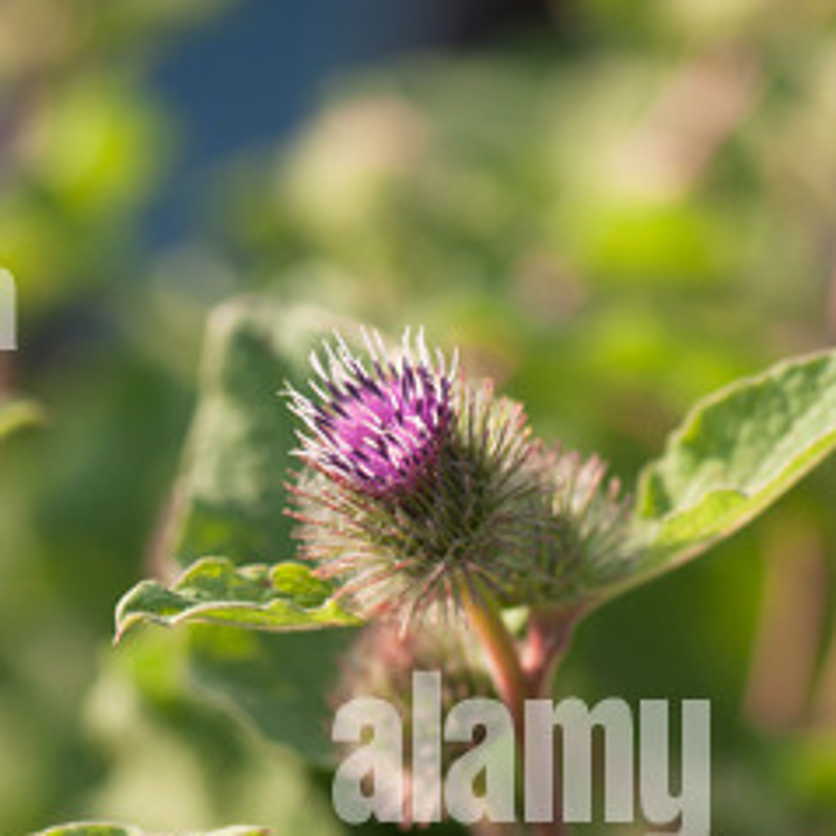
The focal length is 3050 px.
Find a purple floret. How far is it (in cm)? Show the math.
Location: (383, 424)
Opposite edges: (334, 473), (435, 372)
Size in pixels = sqrt((435 - 334)^2 + (473 - 372)^2) = 143 px
Actual size ≈ 1.1 cm
Distance from the camera = focal length * actual size / size in pixels = 3050 * 1.1 / 143 = 23.5 cm
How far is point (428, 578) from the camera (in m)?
0.235
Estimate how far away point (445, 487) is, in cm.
23.5
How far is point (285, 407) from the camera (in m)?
0.272
